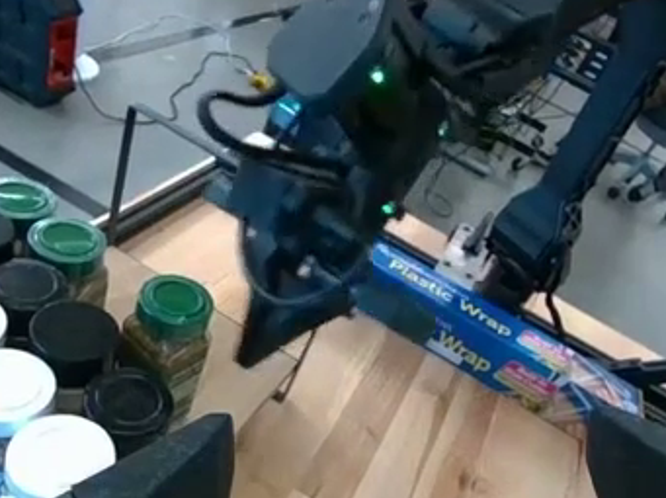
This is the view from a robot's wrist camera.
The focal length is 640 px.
Input: fingertips to the green-topped jar at (170, 342), forward component along the gripper's axis only? Report lengths in mm. Format: JSON
Output: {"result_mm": 240}
Input: Checking alignment with the green-topped jar at (170, 342): does the arm go left or right? Format: JSON
Output: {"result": "left"}
